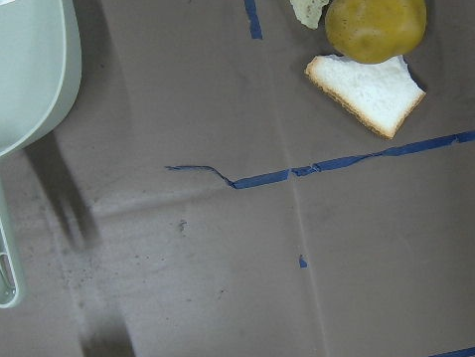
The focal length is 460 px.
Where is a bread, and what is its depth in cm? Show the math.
Location: (379, 92)
Edge pixels: (341, 56), (409, 112)
Size in the image = √((409 - 341)² + (112 - 56)²) = 88 px
Actual size ≈ 8.6 cm
Depth = focal length · actual size / size in the image = 460 · 8.6 / 88 = 45.0 cm
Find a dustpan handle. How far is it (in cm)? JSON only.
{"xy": [4, 281], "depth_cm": 41.0}
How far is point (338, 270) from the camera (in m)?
0.500
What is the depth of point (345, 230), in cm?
49.2
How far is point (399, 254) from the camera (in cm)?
49.9
